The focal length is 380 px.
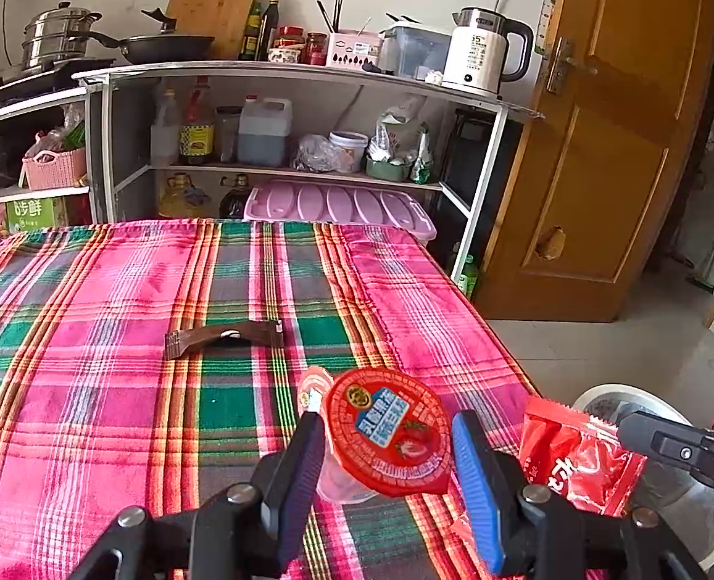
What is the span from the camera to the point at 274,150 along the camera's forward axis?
3.653 feet

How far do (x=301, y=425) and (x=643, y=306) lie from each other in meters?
2.26

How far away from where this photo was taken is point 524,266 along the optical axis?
119.2cm

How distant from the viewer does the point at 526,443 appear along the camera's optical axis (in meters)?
0.17

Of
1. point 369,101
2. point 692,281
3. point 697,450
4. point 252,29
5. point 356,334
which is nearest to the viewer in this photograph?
point 697,450

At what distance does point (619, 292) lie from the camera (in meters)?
1.33

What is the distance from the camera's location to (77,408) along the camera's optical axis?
193 mm

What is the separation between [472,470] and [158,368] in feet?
0.75

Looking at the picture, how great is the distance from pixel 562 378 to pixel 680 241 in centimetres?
235.5

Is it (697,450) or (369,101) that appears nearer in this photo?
(697,450)

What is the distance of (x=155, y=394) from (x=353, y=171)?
1.07 meters

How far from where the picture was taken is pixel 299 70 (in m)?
0.76

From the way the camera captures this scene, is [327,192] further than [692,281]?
No

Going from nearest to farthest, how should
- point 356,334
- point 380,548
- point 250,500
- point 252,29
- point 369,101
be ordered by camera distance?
point 250,500 < point 380,548 < point 356,334 < point 252,29 < point 369,101

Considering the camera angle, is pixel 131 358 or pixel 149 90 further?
pixel 149 90

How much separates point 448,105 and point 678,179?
38.44 inches

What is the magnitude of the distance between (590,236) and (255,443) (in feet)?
4.39

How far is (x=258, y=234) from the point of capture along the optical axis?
43.3 cm

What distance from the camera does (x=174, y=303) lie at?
0.30m

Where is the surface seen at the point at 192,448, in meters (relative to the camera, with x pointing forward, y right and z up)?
(0.192, -0.097, -0.089)

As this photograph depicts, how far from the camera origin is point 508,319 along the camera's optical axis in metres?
1.31

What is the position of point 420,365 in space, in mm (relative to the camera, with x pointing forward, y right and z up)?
(282, 48, -57)

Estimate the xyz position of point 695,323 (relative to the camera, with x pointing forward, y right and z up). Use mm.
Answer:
(1690, 2132, -154)
